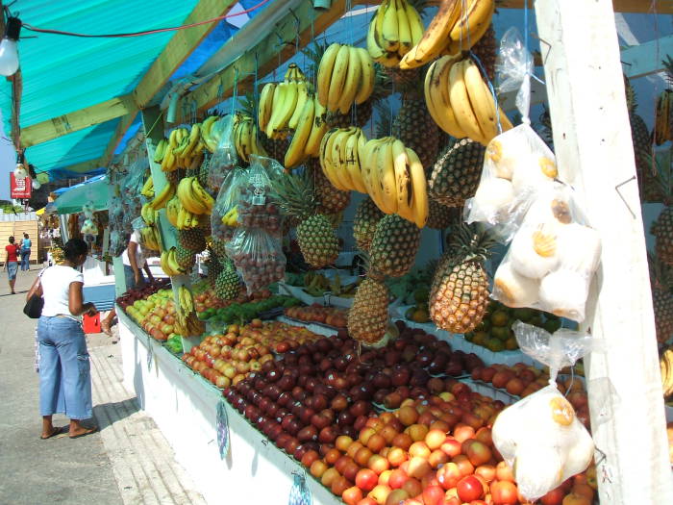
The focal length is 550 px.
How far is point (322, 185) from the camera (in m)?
3.004
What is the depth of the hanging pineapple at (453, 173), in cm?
205.9
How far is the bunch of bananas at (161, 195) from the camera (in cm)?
529.7
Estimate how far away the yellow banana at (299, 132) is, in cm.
285.6
